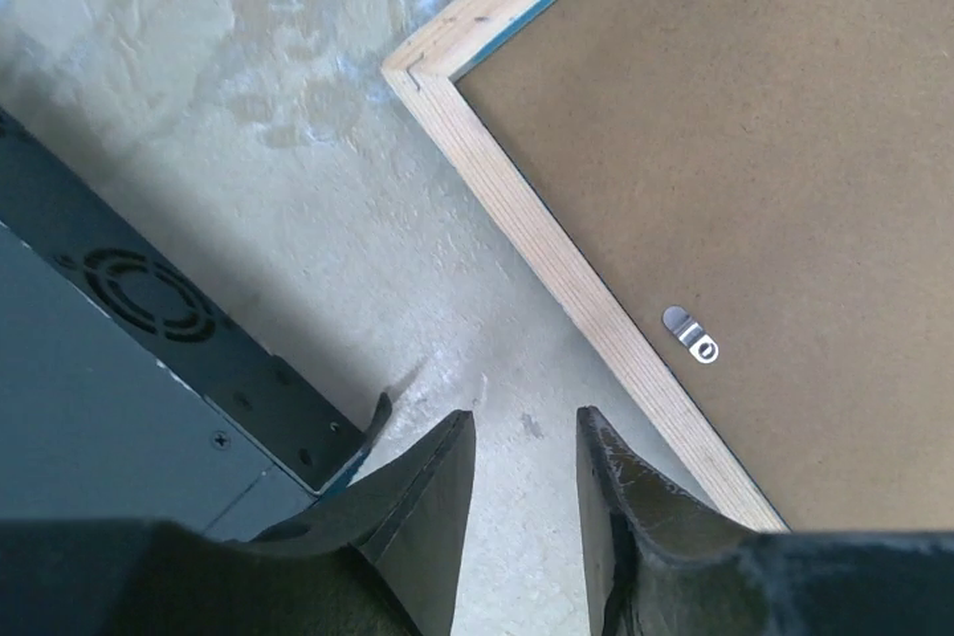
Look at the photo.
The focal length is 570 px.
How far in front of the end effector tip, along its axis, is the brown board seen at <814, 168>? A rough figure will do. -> 74 millimetres
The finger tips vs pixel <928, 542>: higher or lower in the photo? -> higher
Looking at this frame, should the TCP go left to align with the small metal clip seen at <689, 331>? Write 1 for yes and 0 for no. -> 0
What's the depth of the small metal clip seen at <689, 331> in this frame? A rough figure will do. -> 182 millimetres
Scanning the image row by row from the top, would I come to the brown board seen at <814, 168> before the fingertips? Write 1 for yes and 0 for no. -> 1
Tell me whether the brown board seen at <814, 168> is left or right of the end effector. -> right
